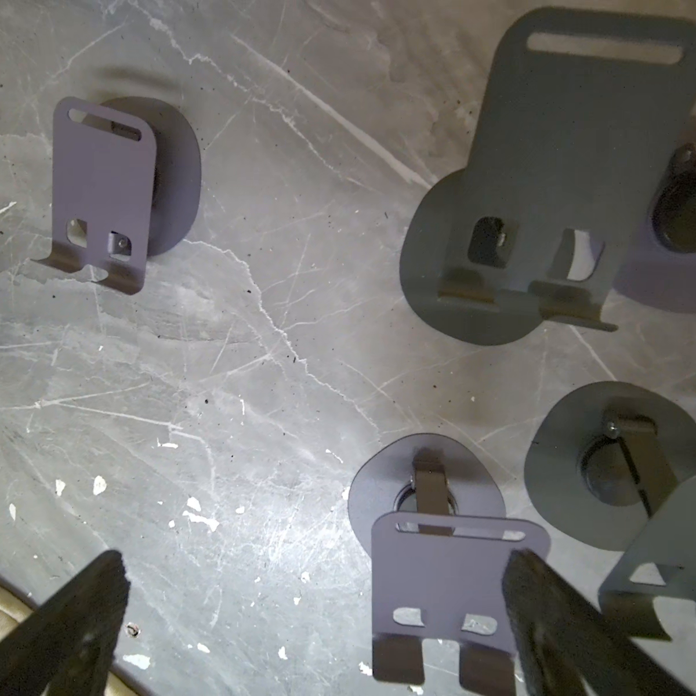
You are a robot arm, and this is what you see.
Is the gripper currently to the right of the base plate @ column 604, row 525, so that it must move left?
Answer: No.
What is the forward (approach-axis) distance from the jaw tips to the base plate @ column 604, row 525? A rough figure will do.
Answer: 9 cm.
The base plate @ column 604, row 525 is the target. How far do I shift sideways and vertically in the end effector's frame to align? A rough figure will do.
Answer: Right by 16 cm and down by 9 cm.
